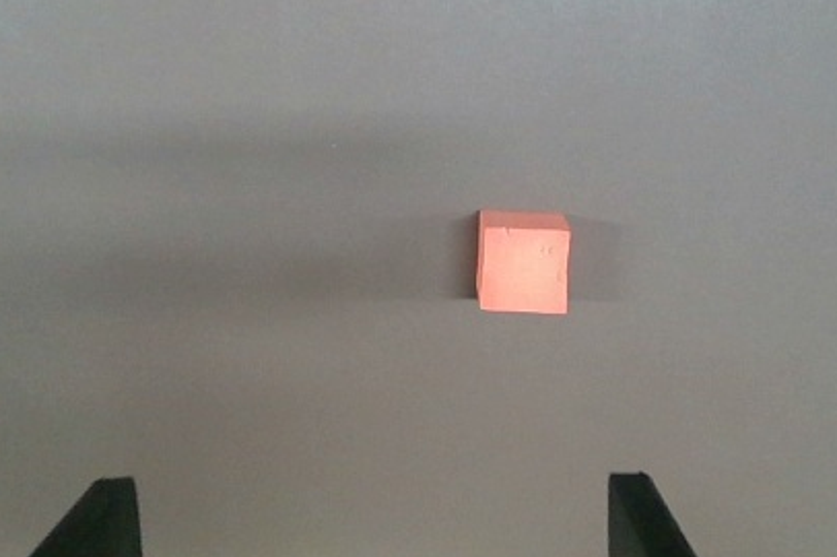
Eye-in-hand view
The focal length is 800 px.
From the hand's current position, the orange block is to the right.
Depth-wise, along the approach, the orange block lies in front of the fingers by 38.4 cm.
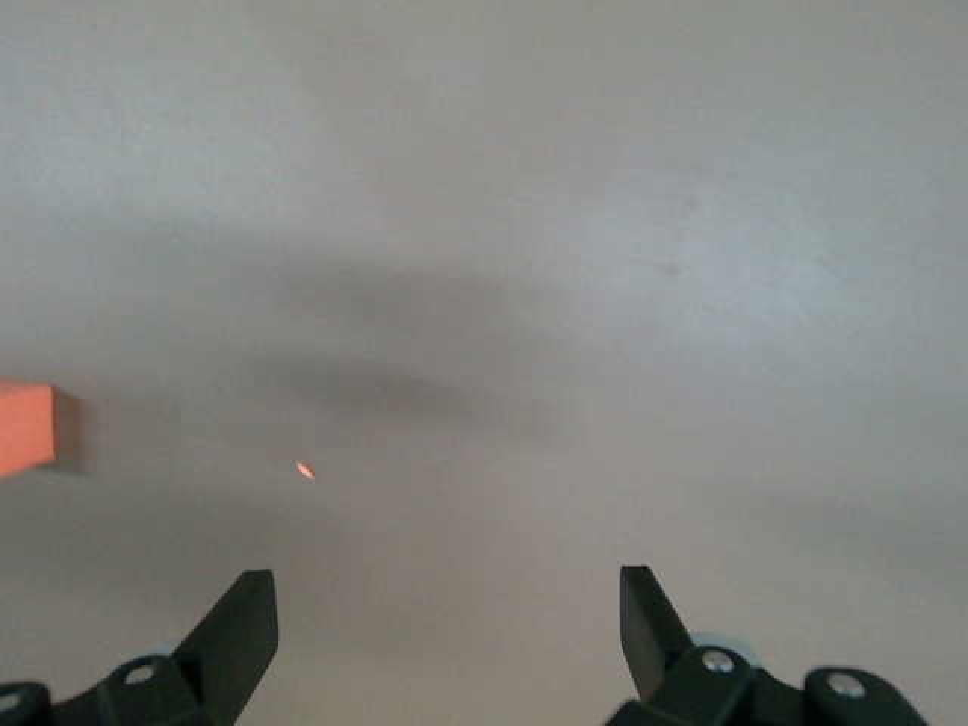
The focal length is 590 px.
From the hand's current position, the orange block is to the left.
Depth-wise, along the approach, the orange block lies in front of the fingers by 27.6 cm.
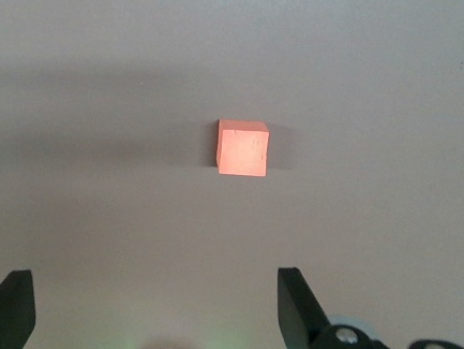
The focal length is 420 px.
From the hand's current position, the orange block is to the right.
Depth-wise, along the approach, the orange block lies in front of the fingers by 36.5 cm.
